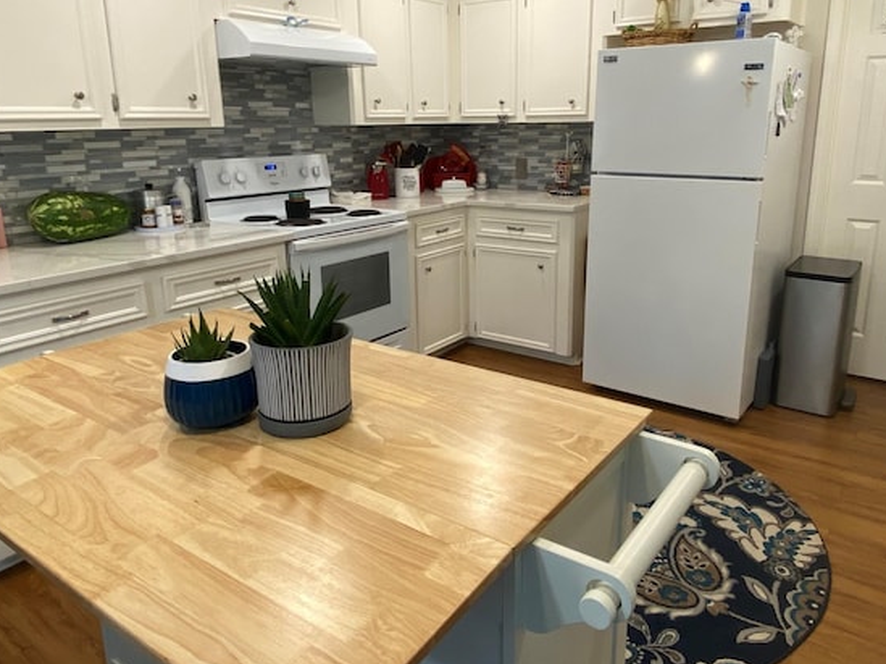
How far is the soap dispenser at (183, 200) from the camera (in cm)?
289.3
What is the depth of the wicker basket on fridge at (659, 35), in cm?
316.0
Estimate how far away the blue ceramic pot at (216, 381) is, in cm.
99.4
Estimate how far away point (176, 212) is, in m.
2.836
